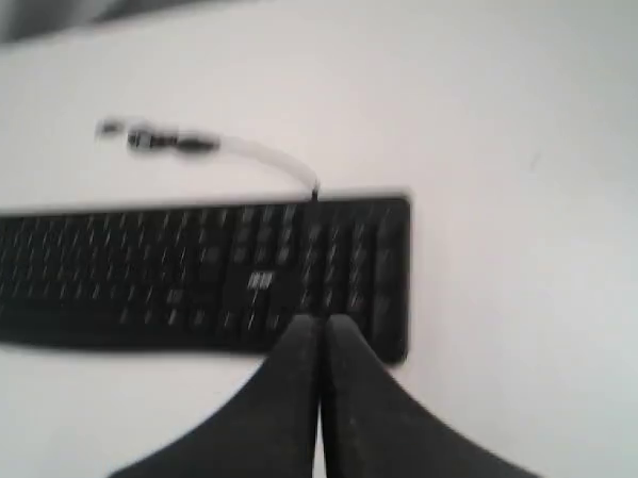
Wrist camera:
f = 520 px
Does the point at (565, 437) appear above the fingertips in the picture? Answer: no
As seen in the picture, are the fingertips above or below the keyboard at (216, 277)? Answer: below
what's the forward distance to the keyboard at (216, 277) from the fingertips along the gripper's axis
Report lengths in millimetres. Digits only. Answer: 284
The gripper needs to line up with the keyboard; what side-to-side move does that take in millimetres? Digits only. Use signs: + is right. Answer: -78
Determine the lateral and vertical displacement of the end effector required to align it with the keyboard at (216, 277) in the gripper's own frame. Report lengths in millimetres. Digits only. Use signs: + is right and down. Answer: [-78, 107]
